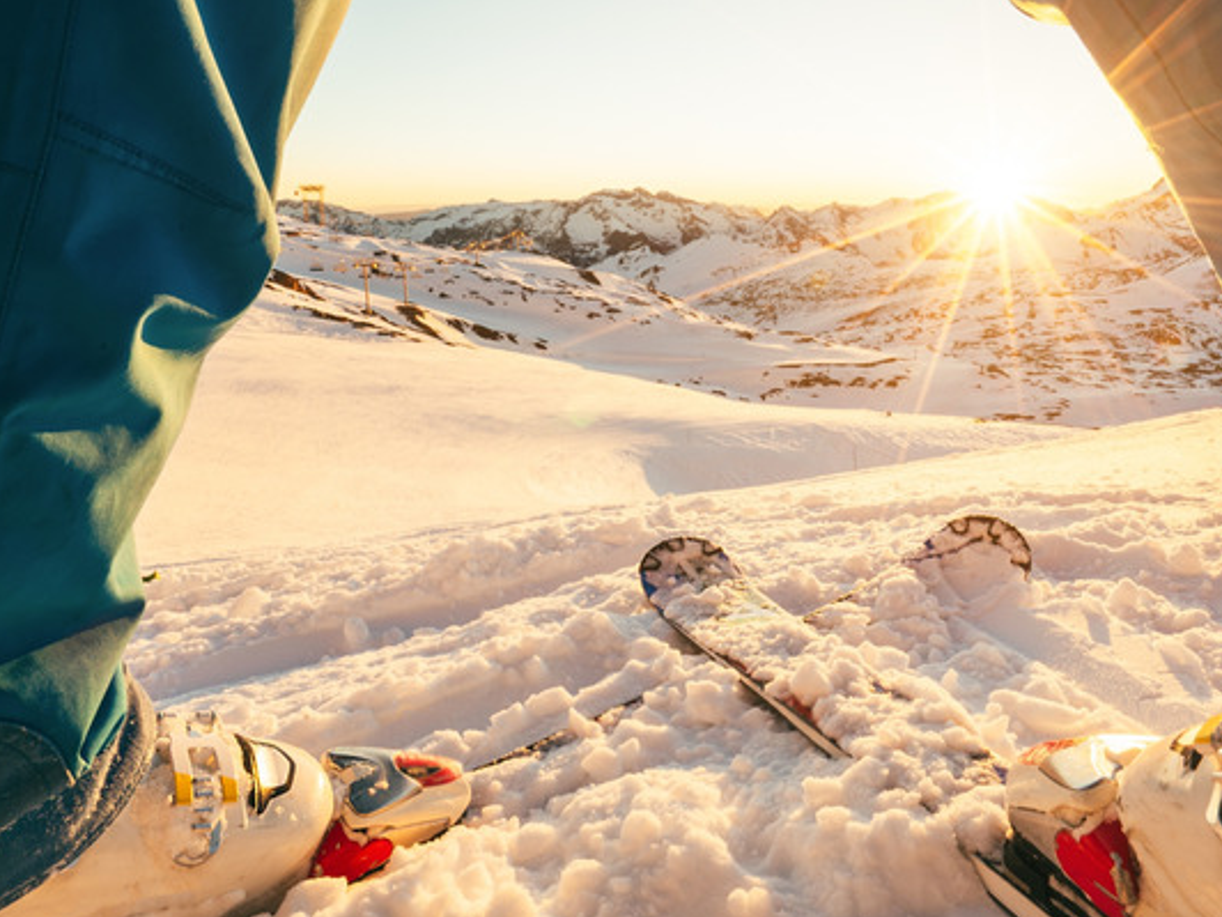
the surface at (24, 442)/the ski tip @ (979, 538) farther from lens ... the ski tip @ (979, 538)
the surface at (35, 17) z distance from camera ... 37.4 centimetres
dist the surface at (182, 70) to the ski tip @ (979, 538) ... 83.4 centimetres
